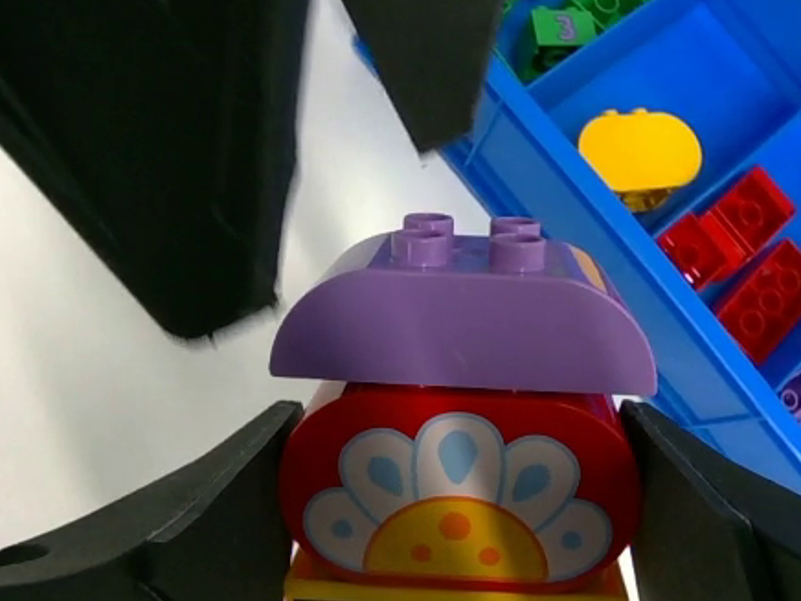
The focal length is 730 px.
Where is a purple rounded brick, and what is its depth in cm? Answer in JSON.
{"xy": [460, 311], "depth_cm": 11.2}
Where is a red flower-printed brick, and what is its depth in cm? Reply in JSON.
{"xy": [456, 486], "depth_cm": 12.0}
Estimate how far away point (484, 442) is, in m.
0.117
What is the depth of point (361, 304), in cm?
11.2
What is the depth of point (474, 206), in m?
0.352
